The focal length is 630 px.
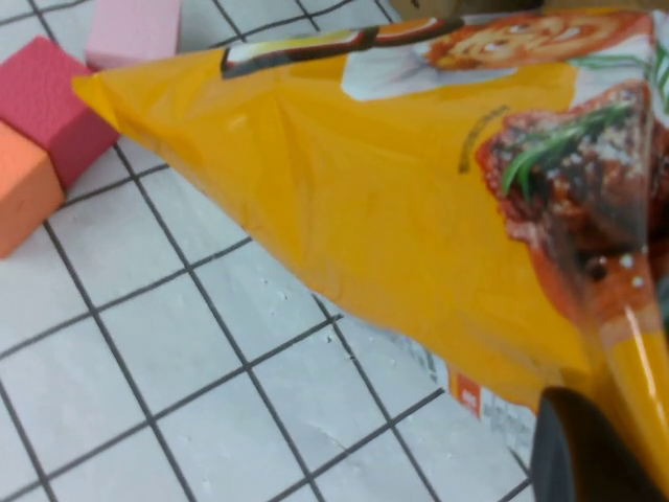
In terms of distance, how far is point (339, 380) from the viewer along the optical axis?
0.836ft

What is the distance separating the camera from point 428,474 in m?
0.248

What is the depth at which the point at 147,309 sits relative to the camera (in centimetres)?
24.8

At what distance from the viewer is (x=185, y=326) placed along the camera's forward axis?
0.817 ft

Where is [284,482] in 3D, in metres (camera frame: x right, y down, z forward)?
(-0.018, 0.080, 0.235)

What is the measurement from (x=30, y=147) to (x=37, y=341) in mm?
70

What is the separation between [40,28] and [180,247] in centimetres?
12.2

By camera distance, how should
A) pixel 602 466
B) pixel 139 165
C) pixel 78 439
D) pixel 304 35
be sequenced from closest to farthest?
pixel 602 466
pixel 78 439
pixel 139 165
pixel 304 35

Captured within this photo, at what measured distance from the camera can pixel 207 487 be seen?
22.8 centimetres

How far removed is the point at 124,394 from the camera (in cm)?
23.4

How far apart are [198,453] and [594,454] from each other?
17.1cm

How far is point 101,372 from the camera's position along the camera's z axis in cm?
23.5

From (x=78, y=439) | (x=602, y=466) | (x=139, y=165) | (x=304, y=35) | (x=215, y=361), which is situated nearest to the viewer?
(x=602, y=466)

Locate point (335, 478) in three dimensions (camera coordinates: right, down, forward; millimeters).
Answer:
(1, 80, 240)

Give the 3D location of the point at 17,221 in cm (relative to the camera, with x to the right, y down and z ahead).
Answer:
(-11.6, -1.6, 23.5)

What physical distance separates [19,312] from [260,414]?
0.097 metres

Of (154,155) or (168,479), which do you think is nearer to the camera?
(168,479)

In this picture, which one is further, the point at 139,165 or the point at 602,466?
the point at 139,165

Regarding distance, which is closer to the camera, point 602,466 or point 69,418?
point 602,466

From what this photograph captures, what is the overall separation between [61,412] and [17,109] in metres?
0.109

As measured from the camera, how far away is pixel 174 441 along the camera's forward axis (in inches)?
9.12

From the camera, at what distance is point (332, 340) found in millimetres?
261
